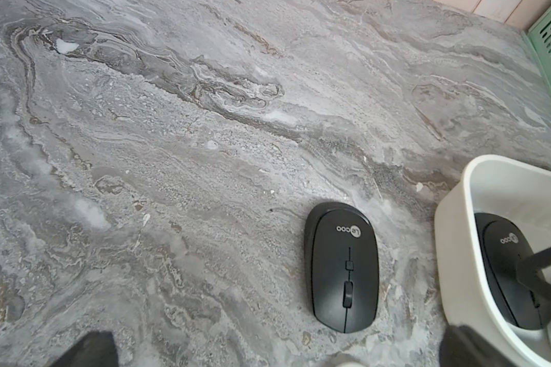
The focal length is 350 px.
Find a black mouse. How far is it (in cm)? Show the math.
Pixel: (340, 238)
Endpoints: (305, 269), (378, 265)
Apparent size = √((378 − 305)² + (269 − 265)²) = 73 px
Actual size ≈ 5.7 cm
Depth = focal length × actual size / apparent size = 350 × 5.7 / 73 = 27.3 cm
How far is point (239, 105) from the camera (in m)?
0.358
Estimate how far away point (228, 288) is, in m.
0.259
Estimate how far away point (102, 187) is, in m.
0.278
